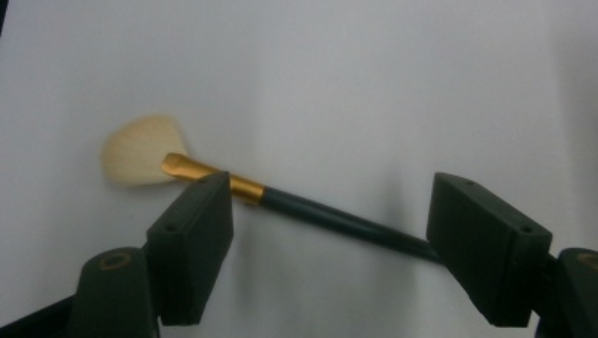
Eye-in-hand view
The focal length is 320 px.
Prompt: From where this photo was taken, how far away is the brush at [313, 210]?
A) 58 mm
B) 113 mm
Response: B) 113 mm

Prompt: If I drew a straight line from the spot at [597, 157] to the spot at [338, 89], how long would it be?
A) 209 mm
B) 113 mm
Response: B) 113 mm

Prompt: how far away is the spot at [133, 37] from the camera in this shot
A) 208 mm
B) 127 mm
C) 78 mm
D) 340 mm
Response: B) 127 mm

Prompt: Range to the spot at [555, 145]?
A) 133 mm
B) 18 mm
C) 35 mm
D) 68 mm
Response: A) 133 mm

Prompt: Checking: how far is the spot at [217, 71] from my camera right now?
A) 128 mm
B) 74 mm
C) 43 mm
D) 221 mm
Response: A) 128 mm

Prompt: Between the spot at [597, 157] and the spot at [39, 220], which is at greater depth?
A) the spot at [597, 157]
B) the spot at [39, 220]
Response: A) the spot at [597, 157]

